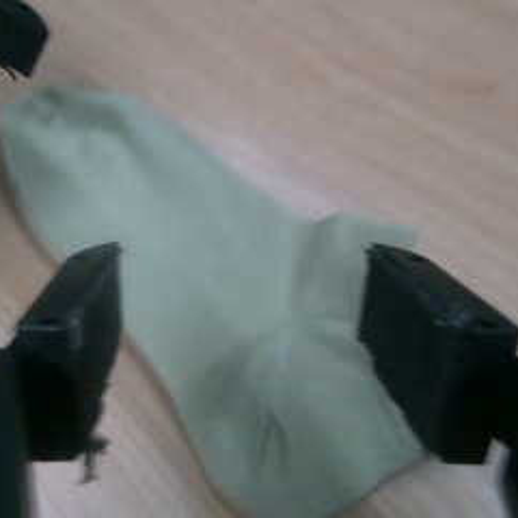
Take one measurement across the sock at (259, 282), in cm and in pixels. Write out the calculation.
Actual span ≈ 17.2 cm
Opposite edges: (128, 98), (394, 471)
Span in pixels = √((394 - 128)² + (471 - 98)²) = 458 px
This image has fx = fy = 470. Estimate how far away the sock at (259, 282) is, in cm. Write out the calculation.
Distance = focal length · actual span / span in pixels = 470 · 17.2 / 458 = 17.7 cm
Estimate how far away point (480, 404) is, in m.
0.073
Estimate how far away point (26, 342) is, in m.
0.070
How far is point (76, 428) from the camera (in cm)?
7.4
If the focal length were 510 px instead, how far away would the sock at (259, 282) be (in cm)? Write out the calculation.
Distance = focal length · actual span / span in pixels = 510 · 17.2 / 458 = 19.2 cm
